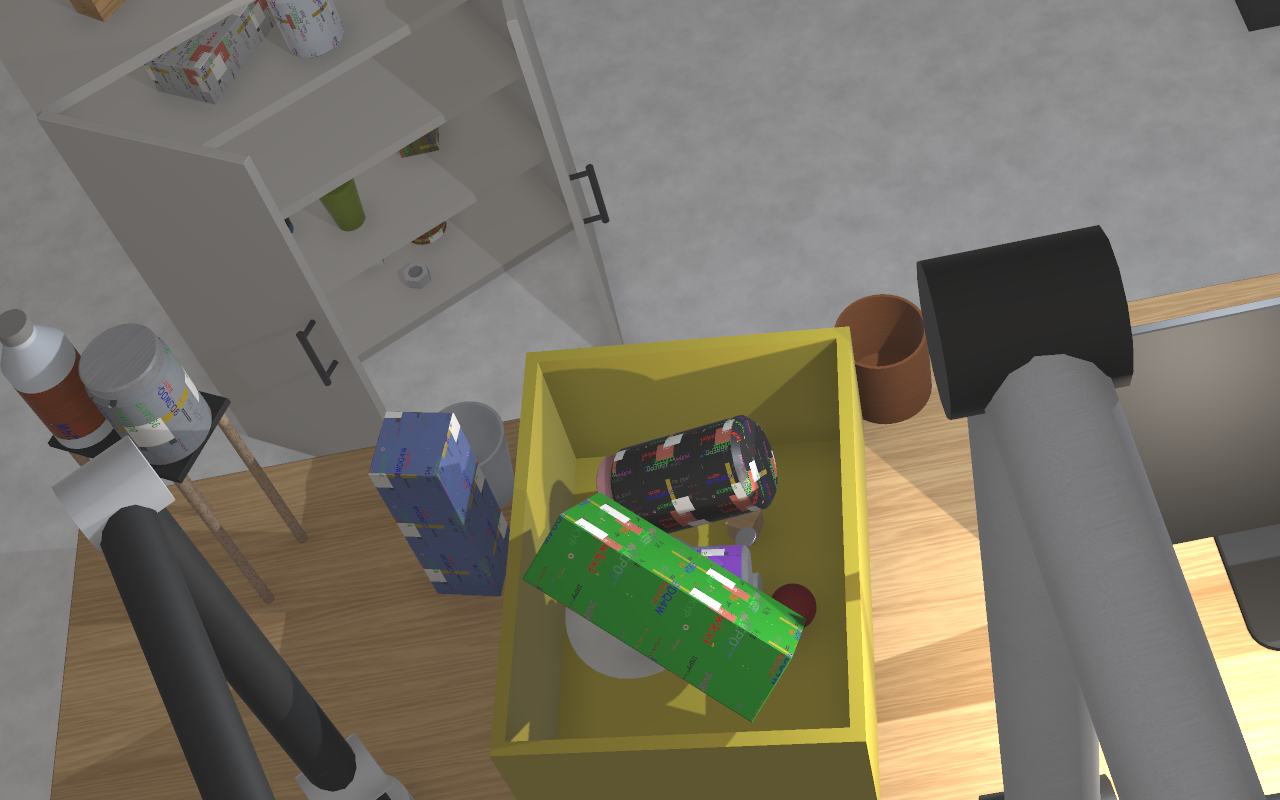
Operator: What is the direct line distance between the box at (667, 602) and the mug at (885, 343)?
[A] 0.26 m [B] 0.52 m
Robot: B
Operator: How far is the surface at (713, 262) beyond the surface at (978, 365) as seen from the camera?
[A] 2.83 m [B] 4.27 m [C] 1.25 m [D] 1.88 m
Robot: D
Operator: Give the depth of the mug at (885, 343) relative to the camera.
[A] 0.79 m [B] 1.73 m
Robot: B
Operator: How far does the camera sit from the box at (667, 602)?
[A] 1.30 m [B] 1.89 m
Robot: A
